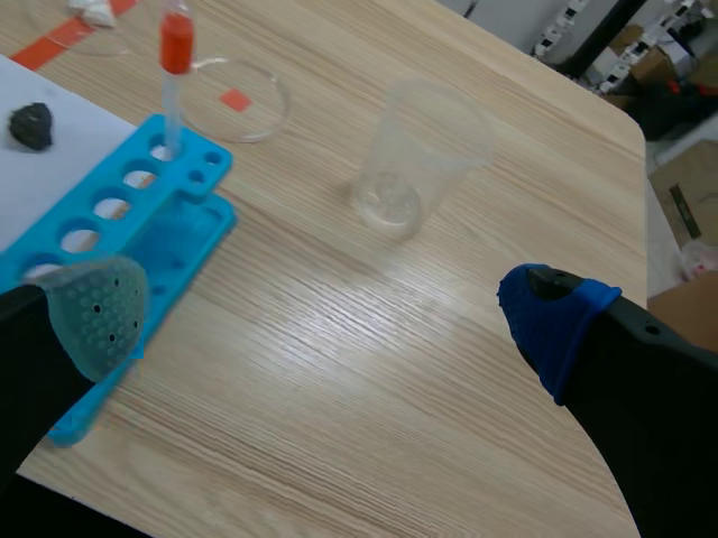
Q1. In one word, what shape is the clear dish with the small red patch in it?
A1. Round

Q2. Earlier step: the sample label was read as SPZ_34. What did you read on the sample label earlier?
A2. The sample label read SPZ_34.

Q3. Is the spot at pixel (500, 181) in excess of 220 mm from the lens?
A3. Yes.

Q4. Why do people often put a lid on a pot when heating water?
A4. A lid keeps heat and steam in, so the water boils sooner.

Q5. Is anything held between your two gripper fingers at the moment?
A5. No, the fingers are wide apart and nothing is held between them.

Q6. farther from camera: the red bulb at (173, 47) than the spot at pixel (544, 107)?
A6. No.

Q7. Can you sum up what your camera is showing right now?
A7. Two dark gripper fingers with blue and greenish tips reach over a light wooden table holding a blue rack, a dropper with a red top, a clear plastic cup and some clear round dishes.

